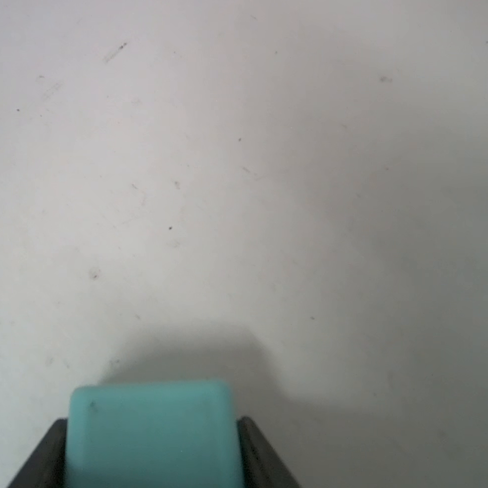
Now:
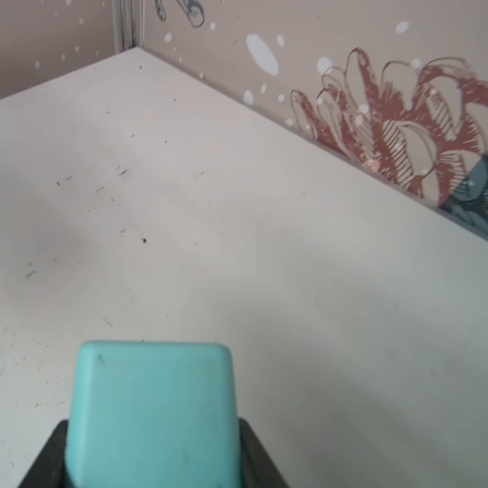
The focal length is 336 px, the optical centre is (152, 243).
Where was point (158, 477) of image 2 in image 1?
moved
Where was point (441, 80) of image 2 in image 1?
out of view
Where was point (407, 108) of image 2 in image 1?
out of view
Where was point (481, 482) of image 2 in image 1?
out of view
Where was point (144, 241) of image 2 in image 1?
out of view
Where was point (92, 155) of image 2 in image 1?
out of view
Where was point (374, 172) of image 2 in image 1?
out of view
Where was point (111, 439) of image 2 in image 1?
moved
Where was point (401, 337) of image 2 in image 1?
out of view
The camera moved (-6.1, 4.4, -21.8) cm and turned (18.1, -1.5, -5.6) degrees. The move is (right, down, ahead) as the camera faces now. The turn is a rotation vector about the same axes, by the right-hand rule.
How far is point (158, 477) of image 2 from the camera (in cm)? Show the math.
Match in image 1: it moved, so can't triangulate
Estimated depth ≈ 7.2 cm
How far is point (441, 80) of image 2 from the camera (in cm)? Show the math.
Match in image 1: out of view, so can't triangulate
Estimated depth ≈ 34.1 cm
